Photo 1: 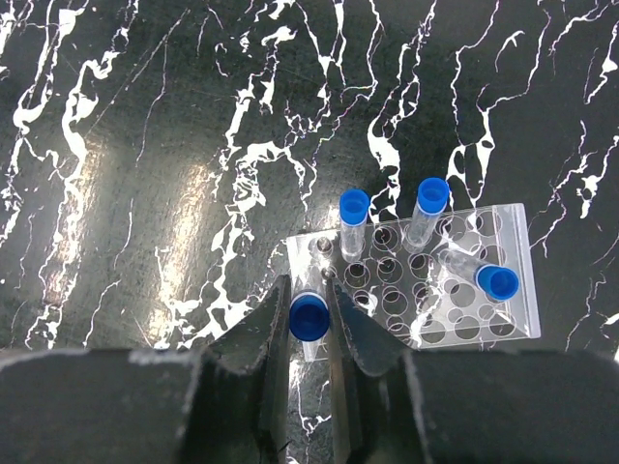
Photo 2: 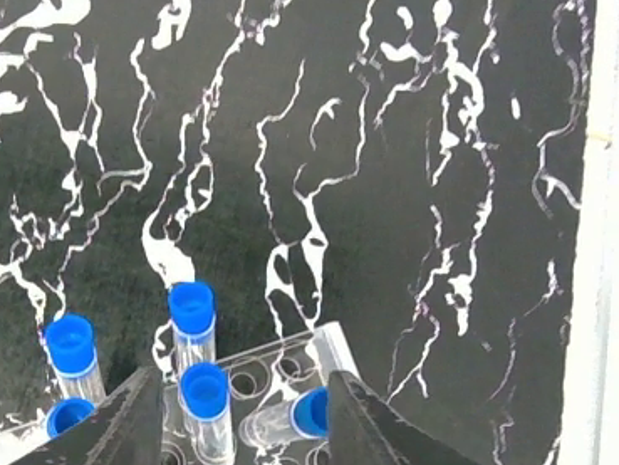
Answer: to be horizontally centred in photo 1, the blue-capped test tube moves left.
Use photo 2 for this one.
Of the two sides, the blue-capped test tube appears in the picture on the left.
